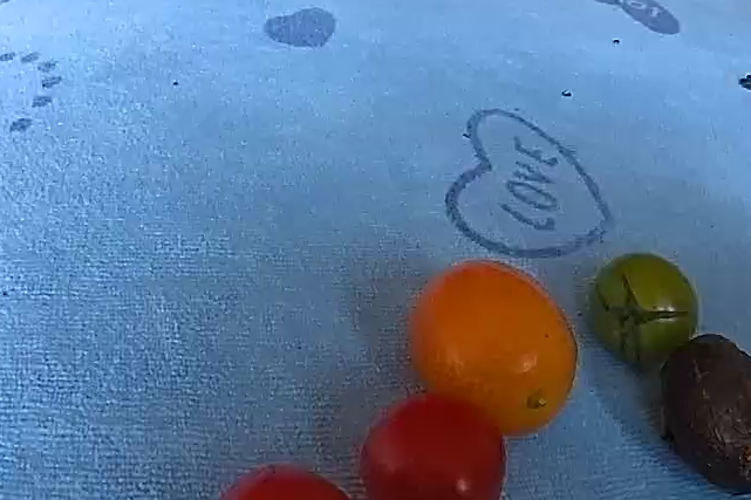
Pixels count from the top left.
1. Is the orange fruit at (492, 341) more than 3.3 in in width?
Nope.
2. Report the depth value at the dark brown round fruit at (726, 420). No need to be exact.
Approx. 5 in.
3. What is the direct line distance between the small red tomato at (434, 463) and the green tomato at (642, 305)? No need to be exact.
Approx. 3 in.
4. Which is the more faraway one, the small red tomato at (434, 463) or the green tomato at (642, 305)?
The green tomato.
